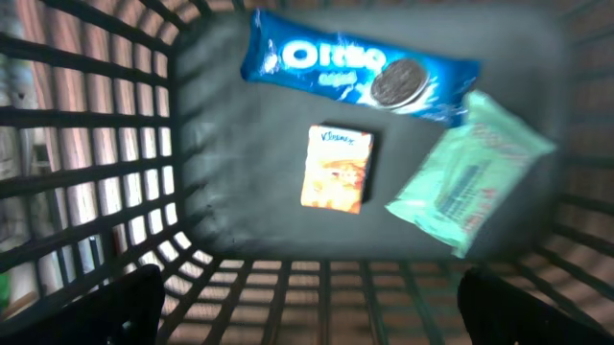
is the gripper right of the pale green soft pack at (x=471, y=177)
no

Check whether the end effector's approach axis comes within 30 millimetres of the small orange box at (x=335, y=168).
no

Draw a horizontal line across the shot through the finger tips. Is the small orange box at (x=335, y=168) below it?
no

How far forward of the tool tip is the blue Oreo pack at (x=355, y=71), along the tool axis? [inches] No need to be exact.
about 8 inches

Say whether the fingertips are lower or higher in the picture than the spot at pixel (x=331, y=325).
higher

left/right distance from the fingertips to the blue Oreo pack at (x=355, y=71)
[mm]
right 39 millimetres

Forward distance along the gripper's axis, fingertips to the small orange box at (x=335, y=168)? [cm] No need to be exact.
about 18 centimetres

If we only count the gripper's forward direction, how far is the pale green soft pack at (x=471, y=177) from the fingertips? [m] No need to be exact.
about 0.17 metres

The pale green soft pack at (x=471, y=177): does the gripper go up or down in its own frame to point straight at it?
down

